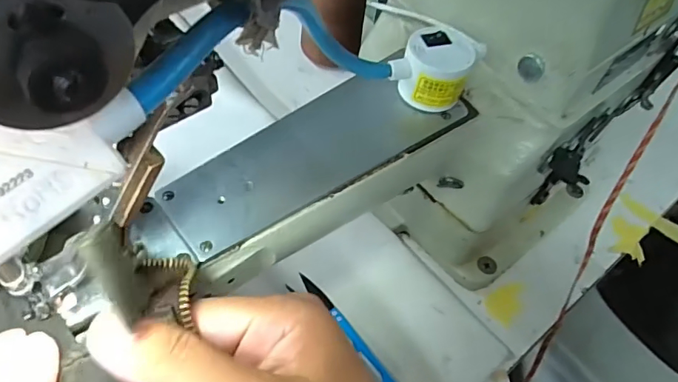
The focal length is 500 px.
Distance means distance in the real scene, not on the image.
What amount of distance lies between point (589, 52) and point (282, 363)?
20.7cm

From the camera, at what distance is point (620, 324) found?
608mm

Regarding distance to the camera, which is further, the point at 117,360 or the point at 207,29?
the point at 117,360

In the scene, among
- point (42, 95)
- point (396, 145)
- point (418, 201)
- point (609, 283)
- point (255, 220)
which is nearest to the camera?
point (42, 95)

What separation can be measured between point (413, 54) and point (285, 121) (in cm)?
7.6

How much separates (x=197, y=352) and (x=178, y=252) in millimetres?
59

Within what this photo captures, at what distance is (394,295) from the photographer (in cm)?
36.0

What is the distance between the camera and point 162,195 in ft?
0.76

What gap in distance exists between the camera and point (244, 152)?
0.25 metres

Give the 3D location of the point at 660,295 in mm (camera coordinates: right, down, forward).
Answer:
(340, 111, 530)

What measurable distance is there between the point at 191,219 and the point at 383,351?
0.570ft

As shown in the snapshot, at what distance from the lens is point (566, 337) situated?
58.8 centimetres

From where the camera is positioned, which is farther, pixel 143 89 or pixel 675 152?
pixel 675 152

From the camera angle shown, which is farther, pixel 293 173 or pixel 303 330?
pixel 293 173

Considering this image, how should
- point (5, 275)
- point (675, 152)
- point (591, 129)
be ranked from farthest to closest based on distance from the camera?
1. point (675, 152)
2. point (591, 129)
3. point (5, 275)

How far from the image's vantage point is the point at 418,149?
26.8 centimetres

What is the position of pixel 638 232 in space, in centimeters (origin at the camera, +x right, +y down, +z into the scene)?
(26.1, 3.6, 43.7)

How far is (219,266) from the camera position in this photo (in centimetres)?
22.2

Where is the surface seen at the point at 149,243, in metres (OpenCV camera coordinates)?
(-0.082, 0.023, 0.217)

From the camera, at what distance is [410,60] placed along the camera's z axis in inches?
10.40

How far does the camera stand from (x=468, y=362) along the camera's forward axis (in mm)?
335

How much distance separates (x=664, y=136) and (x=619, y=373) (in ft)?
0.90

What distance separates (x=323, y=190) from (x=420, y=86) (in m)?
0.08
